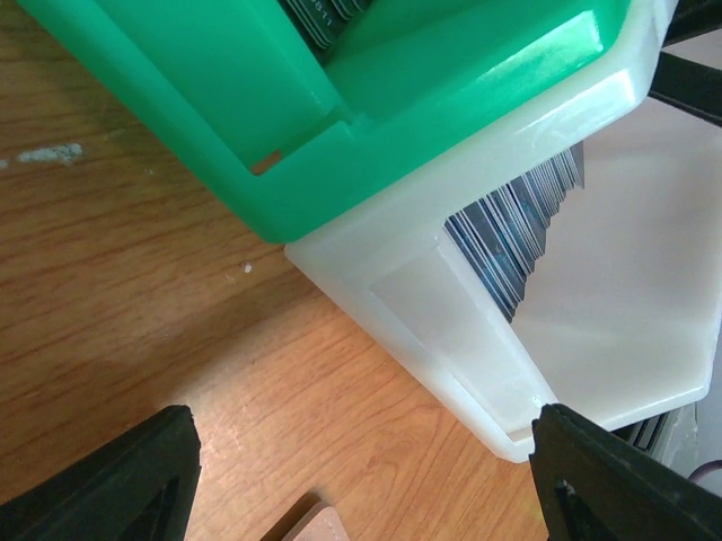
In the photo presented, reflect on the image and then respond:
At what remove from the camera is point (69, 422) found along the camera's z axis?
8.7 cm

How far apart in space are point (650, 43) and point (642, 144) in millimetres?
148

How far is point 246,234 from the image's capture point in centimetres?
11.2

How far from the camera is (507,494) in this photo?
21.4 cm

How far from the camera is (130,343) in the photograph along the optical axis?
9.4 cm

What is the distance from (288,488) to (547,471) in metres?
0.07

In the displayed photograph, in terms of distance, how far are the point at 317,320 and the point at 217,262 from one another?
35 mm

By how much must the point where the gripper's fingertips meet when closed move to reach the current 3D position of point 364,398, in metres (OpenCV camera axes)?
(0.001, 0.006, 0.048)

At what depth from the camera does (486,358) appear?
0.11 meters

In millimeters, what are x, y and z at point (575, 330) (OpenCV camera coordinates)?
(77, 21, 155)

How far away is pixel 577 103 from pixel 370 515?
0.14m

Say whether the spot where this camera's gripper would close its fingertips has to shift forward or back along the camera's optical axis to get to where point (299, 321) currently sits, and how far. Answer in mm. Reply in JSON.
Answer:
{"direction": "forward", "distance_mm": 29}

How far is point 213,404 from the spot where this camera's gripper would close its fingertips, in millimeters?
39

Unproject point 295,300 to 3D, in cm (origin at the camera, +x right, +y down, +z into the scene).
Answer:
(-1.7, 0.8, 12.3)

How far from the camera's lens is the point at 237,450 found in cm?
11.3

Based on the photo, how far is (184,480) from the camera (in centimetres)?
9.1

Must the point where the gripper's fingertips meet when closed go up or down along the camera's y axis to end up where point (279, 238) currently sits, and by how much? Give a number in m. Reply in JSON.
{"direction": "up", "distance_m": 0.041}

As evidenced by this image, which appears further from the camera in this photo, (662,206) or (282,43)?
(662,206)

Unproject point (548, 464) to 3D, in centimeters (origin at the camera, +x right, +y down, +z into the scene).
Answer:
(3.8, 3.9, 8.8)

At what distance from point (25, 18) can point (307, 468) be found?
0.12 meters

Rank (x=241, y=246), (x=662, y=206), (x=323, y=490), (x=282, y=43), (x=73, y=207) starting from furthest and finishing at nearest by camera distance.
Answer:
(x=662, y=206) > (x=323, y=490) > (x=241, y=246) > (x=73, y=207) > (x=282, y=43)

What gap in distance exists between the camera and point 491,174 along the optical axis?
75 millimetres

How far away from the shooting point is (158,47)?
61 mm

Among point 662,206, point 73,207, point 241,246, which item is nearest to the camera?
point 73,207

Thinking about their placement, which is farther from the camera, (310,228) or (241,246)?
(241,246)

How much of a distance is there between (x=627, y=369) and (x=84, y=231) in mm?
154

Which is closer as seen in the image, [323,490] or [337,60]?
[337,60]
